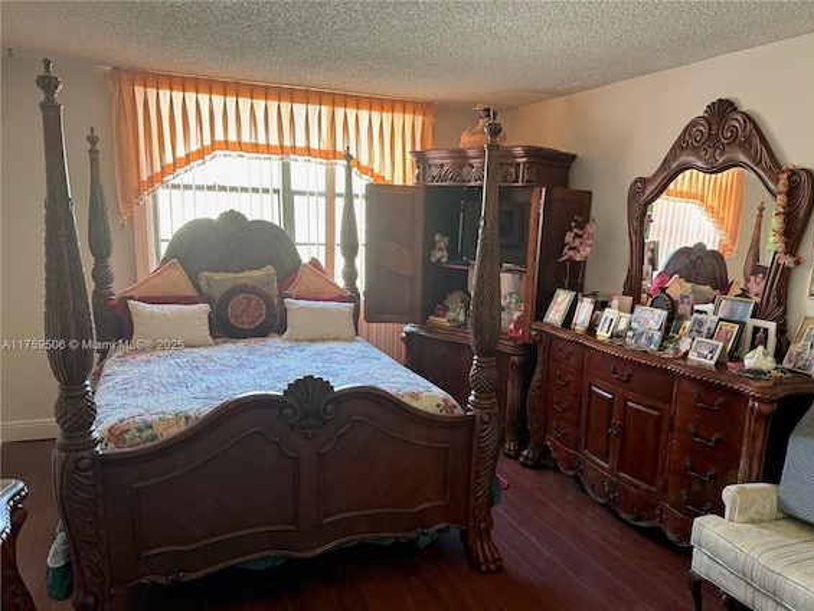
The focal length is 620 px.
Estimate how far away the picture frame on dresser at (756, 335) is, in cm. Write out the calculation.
Opposite edges: (771, 321), (771, 355)
True span ≈ 16.1 cm
Apparent span = 355 − 321 = 34 px
Depth = focal length × true span ÷ apparent span = 620 × 16.1 ÷ 34 = 293.6 cm
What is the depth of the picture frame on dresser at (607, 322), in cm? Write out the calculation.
Opposite edges: (613, 308), (601, 339)
True span ≈ 18.9 cm
Apparent span = √((613 − 601)² + (339 − 308)²) = 33 px
Depth = focal length × true span ÷ apparent span = 620 × 18.9 ÷ 33 = 355.1 cm
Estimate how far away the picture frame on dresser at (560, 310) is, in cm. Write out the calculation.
Opposite edges: (566, 289), (553, 325)
True span ≈ 24.4 cm
Apparent span = √((566 − 553)² + (325 − 289)²) = 38 px
Depth = focal length × true span ÷ apparent span = 620 × 24.4 ÷ 38 = 398.1 cm
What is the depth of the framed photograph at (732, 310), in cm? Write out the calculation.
Opposite edges: (715, 305), (752, 312)
True span ≈ 18.6 cm
Apparent span = √((752 − 715)² + (312 − 305)²) = 38 px
Depth = focal length × true span ÷ apparent span = 620 × 18.6 ÷ 38 = 303.5 cm
